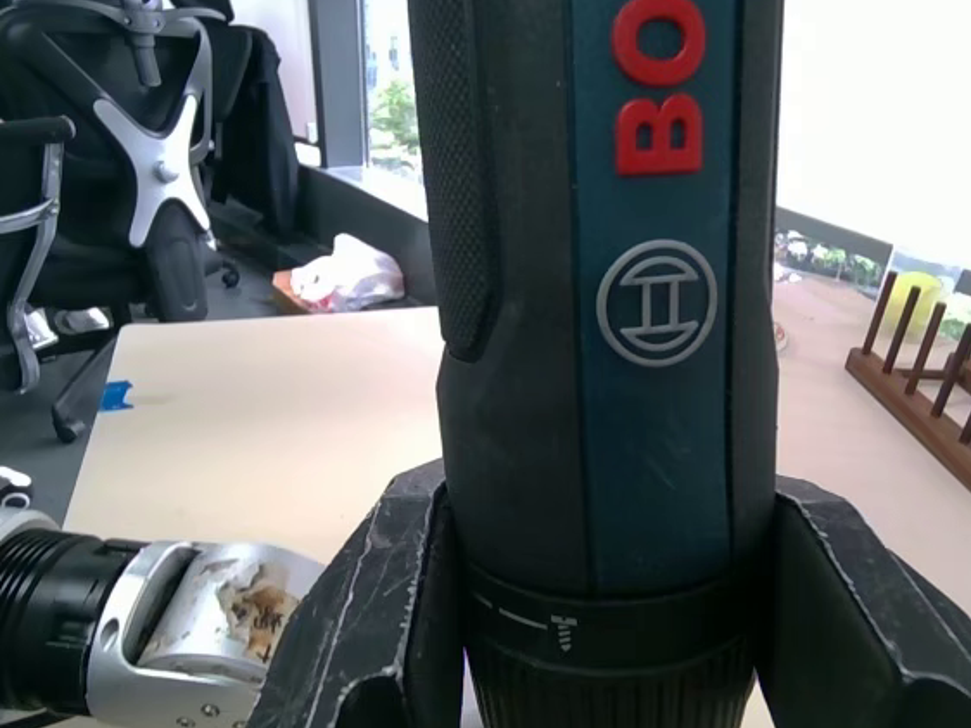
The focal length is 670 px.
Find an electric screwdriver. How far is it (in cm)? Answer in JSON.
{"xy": [596, 125], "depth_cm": 5.9}
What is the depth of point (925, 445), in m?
0.49
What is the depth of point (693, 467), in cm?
6.8
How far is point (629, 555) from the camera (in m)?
0.07
